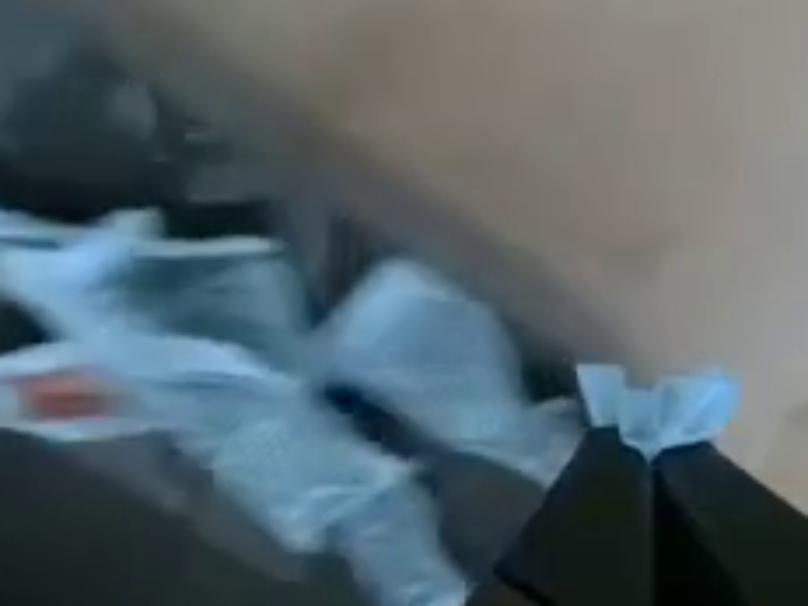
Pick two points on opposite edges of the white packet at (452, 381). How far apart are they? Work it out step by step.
True span ≈ 2.6 cm
Endpoints: (424, 429), (494, 312)
Span in pixels = √((494 - 424)² + (429 - 312)²) = 136 px
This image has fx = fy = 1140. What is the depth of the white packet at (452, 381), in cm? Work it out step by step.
Depth = focal length · true span / span in pixels = 1140 · 2.6 / 136 = 21.8 cm
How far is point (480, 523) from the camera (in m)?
0.227
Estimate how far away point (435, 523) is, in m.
0.222
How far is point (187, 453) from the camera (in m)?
0.221
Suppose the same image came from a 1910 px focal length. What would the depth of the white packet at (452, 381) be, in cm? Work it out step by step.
Depth = focal length · true span / span in pixels = 1910 · 2.6 / 136 = 36.5 cm
